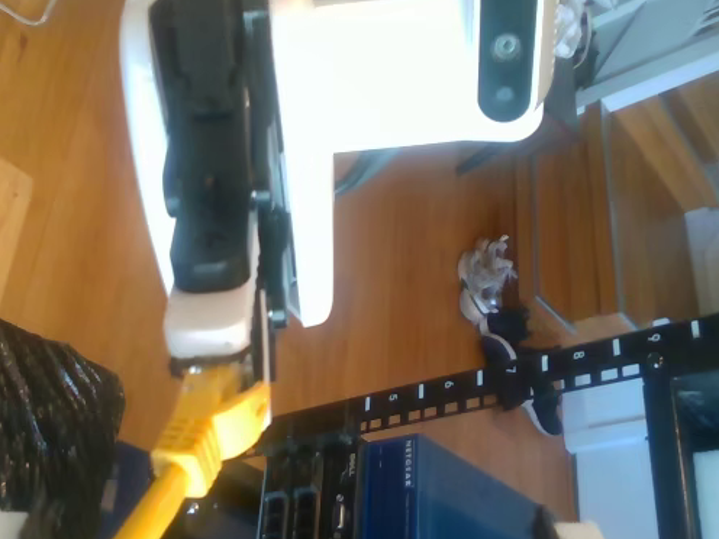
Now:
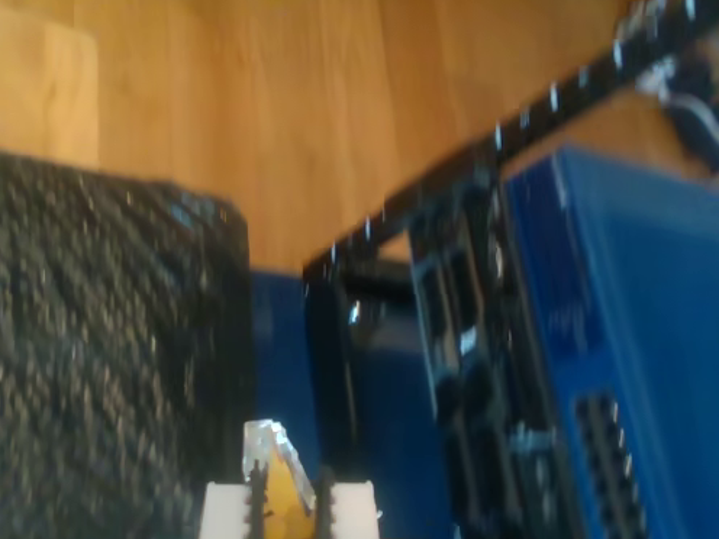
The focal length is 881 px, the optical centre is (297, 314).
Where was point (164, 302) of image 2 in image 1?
[30, 465]
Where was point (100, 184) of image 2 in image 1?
[6, 335]
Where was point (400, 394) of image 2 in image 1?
out of view
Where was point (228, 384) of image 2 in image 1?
out of view
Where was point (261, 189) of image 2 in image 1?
[113, 307]
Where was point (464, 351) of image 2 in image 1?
out of view
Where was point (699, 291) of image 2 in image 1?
out of view
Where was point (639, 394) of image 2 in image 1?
out of view
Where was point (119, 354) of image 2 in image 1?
out of view
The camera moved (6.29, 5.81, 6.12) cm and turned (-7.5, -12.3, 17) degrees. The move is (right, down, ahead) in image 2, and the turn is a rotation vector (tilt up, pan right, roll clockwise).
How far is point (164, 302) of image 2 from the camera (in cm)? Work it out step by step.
Match in image 1: (30, 465)
Lens distortion: small
With the camera's turn undone = (30, 465) rotated by (7.5, 12.3, -17) degrees = (263, 387)
Shift in x = 263 - 164 = 99 px
Pixels from centre = 263 - 297 = -34 px
Depth = (focal length * move right - pixels from centre * move ahead) / shift = (881 * 6.29 - (-34) * 6.12) / 99 = (5541.49 - (-208.08)) / 99 = 5749.57 / 99 = 58.1 cm
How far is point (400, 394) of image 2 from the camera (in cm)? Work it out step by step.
Match in image 1: out of view, so can't triangulate
Depth by eye ~ 67.8 cm
